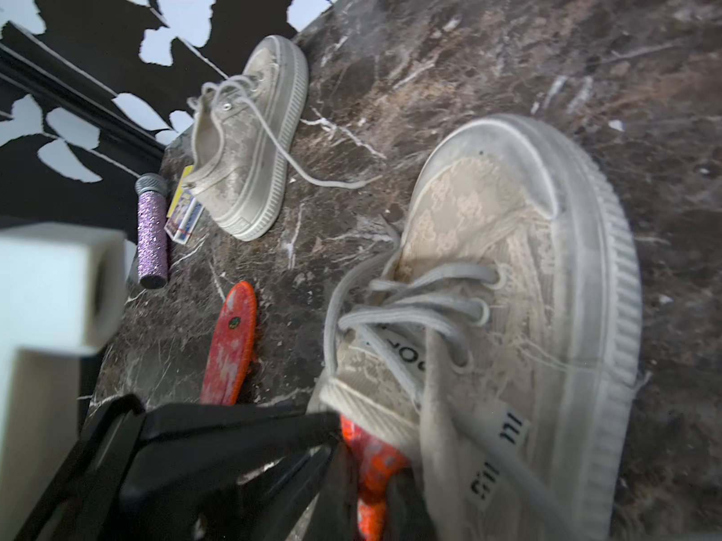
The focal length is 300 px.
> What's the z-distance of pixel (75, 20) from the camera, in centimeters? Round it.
The camera is 48 cm from pixel (75, 20).
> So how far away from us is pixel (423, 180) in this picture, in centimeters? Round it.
It's about 17 cm away.
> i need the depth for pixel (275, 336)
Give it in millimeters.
Roughly 293 mm from the viewpoint.
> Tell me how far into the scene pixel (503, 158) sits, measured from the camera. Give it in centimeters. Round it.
13 cm.
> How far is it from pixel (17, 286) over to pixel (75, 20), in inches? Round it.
They're about 26 in apart.
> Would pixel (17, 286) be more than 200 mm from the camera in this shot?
no
